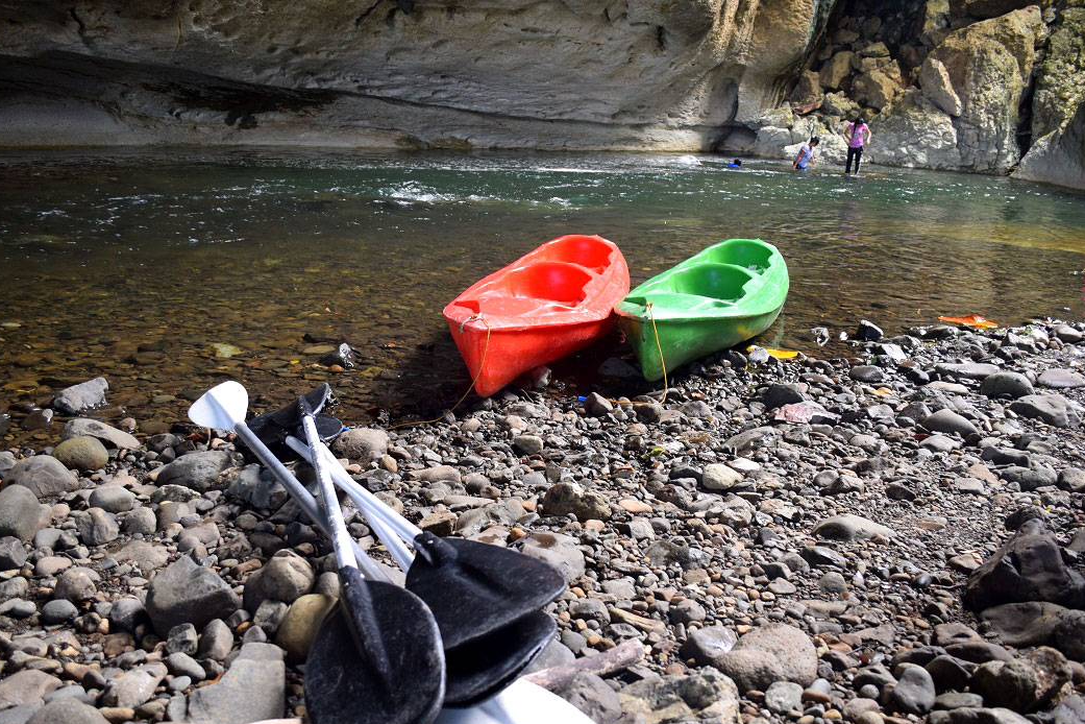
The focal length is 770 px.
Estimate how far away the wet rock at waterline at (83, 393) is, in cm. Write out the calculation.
Edge pixels: (53, 406), (108, 387)
Real span ~ 27.6 cm
Span in the image = sqrt((108 - 53)**2 + (406 - 387)**2) = 58 px
Depth = focal length * real span / span in the image = 770 * 27.6 / 58 = 366.4 cm
